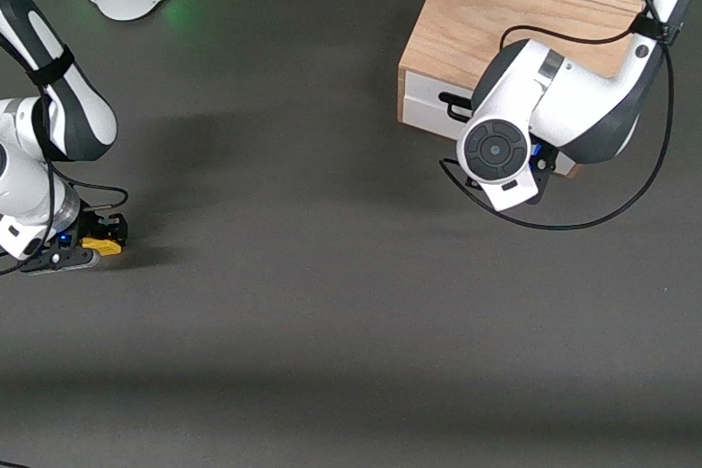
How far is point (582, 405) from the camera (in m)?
0.964
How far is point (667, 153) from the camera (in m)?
1.112
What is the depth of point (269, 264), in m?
1.071
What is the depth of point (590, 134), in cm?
65.6
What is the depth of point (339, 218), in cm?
109.5
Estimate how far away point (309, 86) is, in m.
1.191
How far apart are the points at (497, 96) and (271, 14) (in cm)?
72.7
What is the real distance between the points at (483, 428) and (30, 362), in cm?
77.3
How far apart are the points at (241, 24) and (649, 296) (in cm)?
94.5
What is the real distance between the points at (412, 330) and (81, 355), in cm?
56.9
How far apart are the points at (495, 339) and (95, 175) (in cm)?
80.3
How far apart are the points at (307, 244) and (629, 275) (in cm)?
56.9
